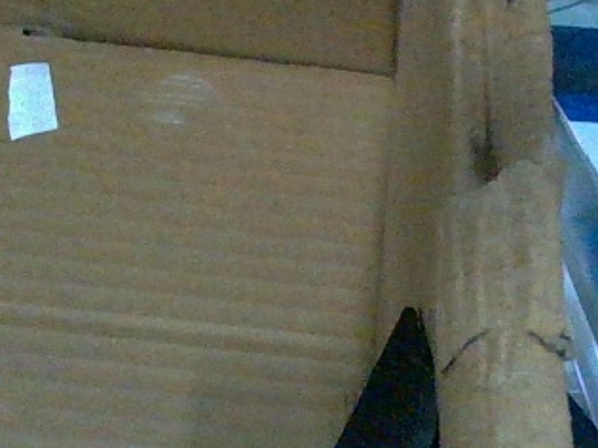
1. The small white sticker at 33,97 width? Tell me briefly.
0.016 m
